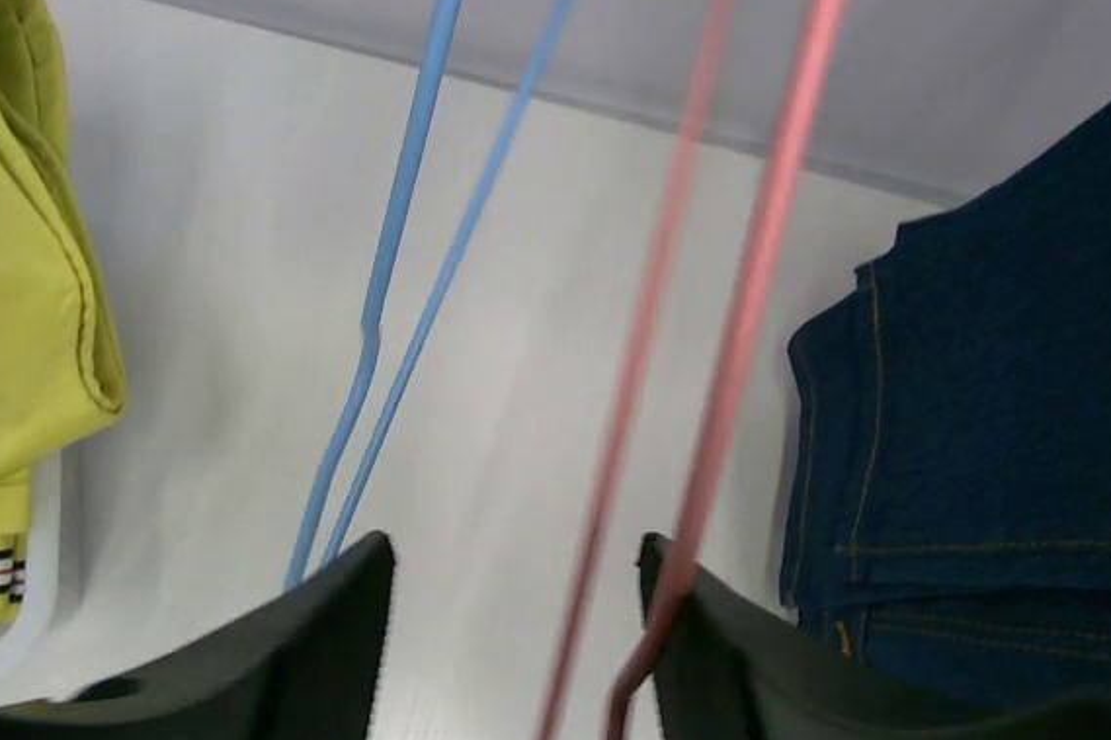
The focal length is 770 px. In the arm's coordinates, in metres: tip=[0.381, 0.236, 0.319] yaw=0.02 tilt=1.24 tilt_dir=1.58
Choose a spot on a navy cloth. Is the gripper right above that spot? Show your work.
Navy cloth: at (965, 528)
Where the gripper would land: (510, 667)
Offset right in the image ~ 0.166 m
Offset up in the image ~ 0.035 m
Image right, in the arm's axes = (cos(yaw), sin(yaw)) = (cos(0.02), sin(0.02)) = (1.000, 0.020)
Image up, in the arm's axes = (-sin(yaw), cos(yaw)) = (-0.020, 1.000)
Move = offset right * image right + offset up * image up = 0.166 * (1.000, 0.020) + 0.035 * (-0.020, 1.000) = (0.165, 0.038) m
New position = tip + move = (0.381, 0.236) + (0.165, 0.038) = (0.546, 0.274) m
Length of the move = sqrt(0.165**2 + 0.038**2) = 0.169 m
Lined up (within 0.02 m)? 0.169 >= 0.02, so no
